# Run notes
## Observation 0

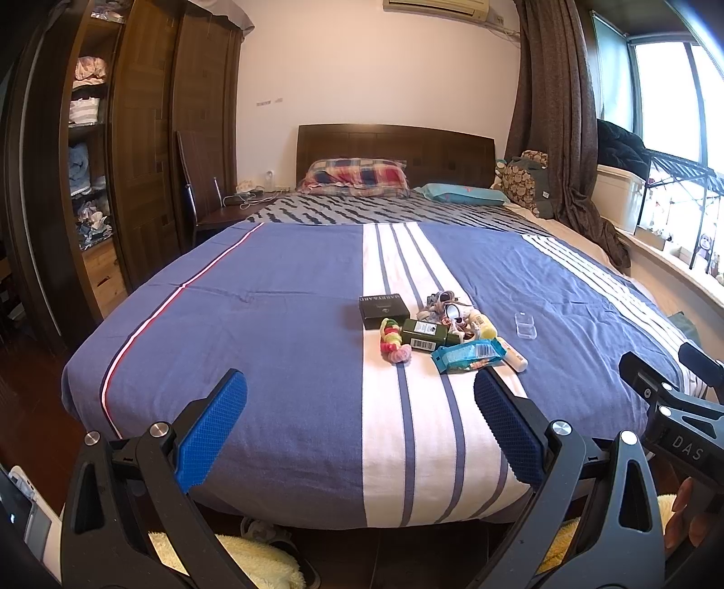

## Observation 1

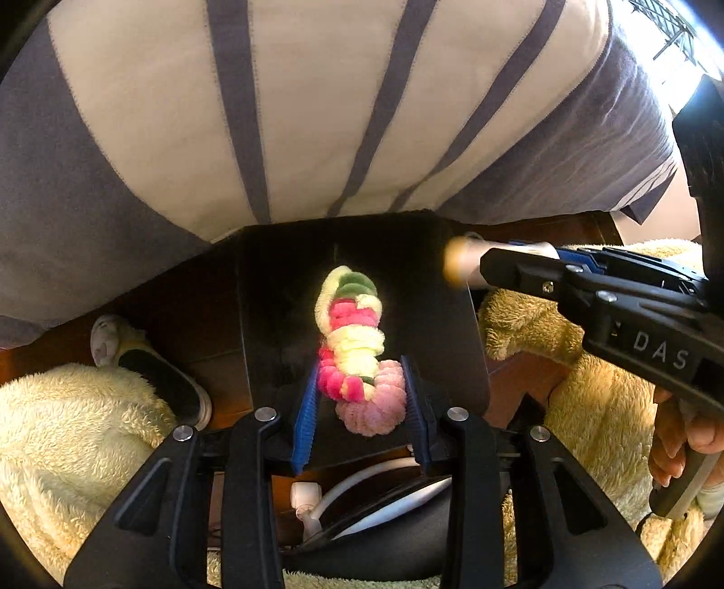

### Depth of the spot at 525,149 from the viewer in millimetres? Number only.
139

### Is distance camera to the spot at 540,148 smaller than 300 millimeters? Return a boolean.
True

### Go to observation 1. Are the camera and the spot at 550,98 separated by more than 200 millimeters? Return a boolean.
False

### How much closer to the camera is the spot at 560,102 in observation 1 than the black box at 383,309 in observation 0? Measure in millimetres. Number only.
341

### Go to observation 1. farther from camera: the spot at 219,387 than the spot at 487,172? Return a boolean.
True

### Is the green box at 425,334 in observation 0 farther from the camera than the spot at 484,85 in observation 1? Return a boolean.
True

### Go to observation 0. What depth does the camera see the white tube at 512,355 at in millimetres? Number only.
323

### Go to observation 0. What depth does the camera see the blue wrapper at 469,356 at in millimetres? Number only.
328

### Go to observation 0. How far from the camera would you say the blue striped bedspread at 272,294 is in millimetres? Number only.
505

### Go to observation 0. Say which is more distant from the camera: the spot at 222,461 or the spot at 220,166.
spot at 220,166

